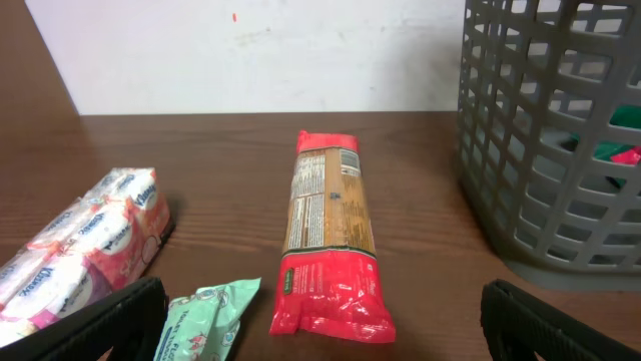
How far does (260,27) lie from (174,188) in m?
0.301

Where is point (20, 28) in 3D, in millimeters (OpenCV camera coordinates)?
(-495, -249, 529)

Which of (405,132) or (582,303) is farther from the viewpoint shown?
(405,132)

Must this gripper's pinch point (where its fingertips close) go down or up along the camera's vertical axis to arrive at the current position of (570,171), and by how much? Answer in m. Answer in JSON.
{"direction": "up", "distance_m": 0.039}

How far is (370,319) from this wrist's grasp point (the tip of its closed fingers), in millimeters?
165

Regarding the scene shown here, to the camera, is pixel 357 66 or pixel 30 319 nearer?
pixel 30 319

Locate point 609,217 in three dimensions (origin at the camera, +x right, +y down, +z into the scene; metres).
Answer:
(0.187, 0.024, 0.210)

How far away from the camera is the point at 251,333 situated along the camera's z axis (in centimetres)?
25.6

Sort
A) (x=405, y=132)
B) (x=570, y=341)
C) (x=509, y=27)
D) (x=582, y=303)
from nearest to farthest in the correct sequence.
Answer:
(x=570, y=341)
(x=509, y=27)
(x=582, y=303)
(x=405, y=132)

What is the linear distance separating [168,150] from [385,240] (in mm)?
371

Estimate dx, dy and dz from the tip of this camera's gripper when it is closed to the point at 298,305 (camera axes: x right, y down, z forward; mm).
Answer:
(-17, 60, 150)

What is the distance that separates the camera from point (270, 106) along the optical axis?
2.038 ft

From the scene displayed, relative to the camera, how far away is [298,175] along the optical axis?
1.295ft

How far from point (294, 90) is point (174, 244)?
0.363m

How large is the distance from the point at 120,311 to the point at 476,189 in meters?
0.339

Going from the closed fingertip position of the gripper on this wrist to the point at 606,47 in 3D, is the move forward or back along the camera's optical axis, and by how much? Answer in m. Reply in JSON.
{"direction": "forward", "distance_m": 0.061}

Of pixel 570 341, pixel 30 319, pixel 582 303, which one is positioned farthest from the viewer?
pixel 582 303

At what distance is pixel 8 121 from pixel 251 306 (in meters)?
0.548

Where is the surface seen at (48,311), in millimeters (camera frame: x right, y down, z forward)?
(-177, 84, 207)

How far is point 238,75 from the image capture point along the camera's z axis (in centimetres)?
58.9

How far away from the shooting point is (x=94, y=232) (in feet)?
0.850

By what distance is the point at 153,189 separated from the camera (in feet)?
1.046

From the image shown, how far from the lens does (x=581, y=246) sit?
0.232 meters

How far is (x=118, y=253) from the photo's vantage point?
267 mm

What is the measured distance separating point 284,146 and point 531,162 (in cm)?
35.5

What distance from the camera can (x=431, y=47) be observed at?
1.778ft
